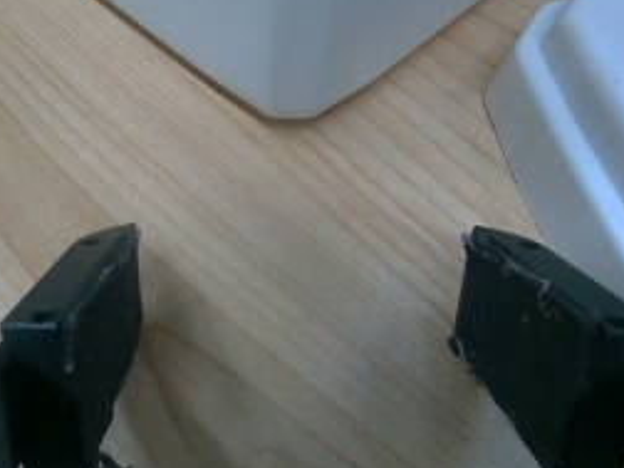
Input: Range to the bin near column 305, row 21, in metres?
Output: 0.099 m
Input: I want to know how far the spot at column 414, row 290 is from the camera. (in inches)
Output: 4.5 in
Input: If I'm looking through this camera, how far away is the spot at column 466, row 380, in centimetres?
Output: 10.6 cm
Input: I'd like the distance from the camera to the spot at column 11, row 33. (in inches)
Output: 5.6 in
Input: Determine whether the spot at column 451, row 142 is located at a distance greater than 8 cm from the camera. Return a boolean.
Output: true
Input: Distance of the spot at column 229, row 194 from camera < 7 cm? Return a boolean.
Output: false
